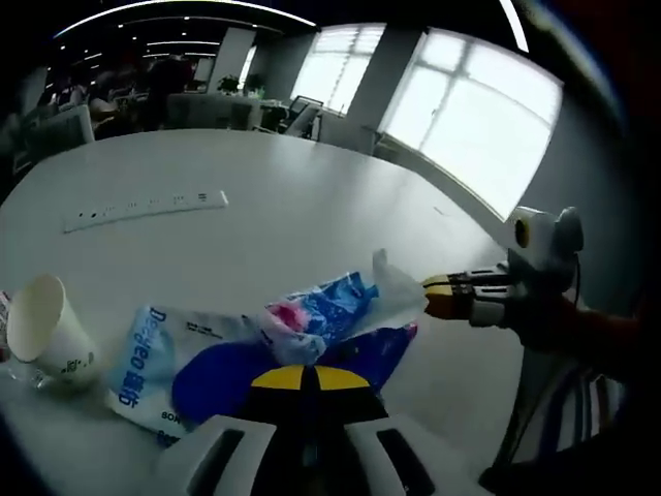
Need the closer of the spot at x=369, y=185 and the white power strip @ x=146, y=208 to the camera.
the white power strip @ x=146, y=208
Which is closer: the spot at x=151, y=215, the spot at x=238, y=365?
the spot at x=238, y=365
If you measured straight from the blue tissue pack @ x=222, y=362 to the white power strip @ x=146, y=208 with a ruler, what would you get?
276 mm
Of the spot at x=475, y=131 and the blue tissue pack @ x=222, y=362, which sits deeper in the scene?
the spot at x=475, y=131
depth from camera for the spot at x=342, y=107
2727 mm
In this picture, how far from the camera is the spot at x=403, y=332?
151 mm
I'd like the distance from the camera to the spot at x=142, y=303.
161 mm
